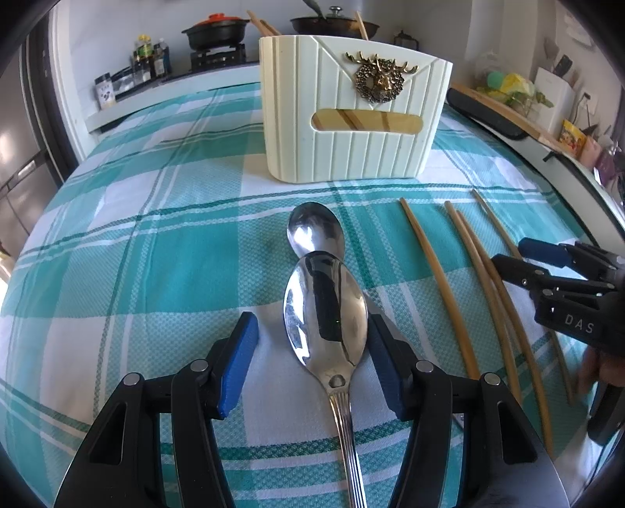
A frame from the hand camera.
Prompt: Tell me the distance from the camera to the gold deer emblem @ column 379, row 78. I need it in cm.
Response: Around 12.9 cm.

Prompt: Out of pixel column 388, row 301 and the cream ribbed holder @ column 351, row 129, which one is the farther away?
Response: It's the cream ribbed holder @ column 351, row 129.

Prompt: How far does the teal-and-white checked tablecloth @ column 164, row 242 lie from the point of view of this shot (cm)?
Response: The depth is 15.6 cm.

Prompt: What's the depth to pixel column 349, row 125 (cm)?
Response: Somewhere near 16.4 cm.

Prompt: Which of pixel column 293, row 376 and pixel column 174, row 84 is at the greater distance from the camera?
Response: Pixel column 174, row 84 is deeper.

Prompt: What's the z-distance of pixel column 391, row 356 from the camera (cm)?
Response: The depth is 8.1 cm.

Prompt: i need the depth for pixel column 315, row 381
I need it in cm.
Response: Around 10.4 cm.

Prompt: Say the depth of pixel column 243, row 272. I need it in cm.
Response: It's 14.2 cm away.

